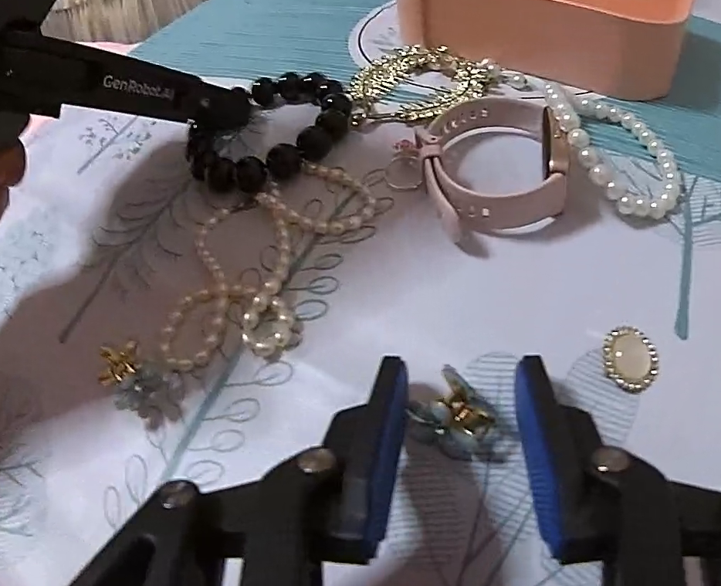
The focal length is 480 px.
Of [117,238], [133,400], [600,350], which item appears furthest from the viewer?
[117,238]

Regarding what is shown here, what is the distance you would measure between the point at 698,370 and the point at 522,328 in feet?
0.19

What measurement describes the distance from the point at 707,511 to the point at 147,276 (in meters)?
0.20

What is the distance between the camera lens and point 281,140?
21.8cm

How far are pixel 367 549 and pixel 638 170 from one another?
17.6 cm

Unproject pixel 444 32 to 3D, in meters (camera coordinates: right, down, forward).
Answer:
(0.042, -0.145, 0.232)

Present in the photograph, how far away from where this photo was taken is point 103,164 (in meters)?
0.24

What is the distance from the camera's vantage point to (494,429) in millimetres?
120

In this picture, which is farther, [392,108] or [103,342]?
[392,108]

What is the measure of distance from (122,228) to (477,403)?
0.18m

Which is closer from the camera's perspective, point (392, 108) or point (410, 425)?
point (410, 425)

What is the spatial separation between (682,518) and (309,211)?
0.16m

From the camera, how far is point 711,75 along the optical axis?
202 mm

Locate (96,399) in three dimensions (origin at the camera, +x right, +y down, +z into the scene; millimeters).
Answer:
(-99, 40, 152)

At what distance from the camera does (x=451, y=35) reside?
23.1 cm

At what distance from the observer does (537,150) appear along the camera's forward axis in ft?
0.60

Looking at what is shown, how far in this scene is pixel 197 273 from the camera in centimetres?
17.6

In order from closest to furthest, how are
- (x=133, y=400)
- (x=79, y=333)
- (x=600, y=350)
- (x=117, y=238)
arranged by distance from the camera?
1. (x=600, y=350)
2. (x=133, y=400)
3. (x=79, y=333)
4. (x=117, y=238)

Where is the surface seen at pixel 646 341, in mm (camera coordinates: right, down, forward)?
(85, 17, 123)

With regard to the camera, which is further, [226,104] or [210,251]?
[226,104]

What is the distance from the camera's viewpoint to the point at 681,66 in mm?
211

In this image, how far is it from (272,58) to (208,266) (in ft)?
0.58

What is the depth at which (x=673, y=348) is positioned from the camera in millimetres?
120
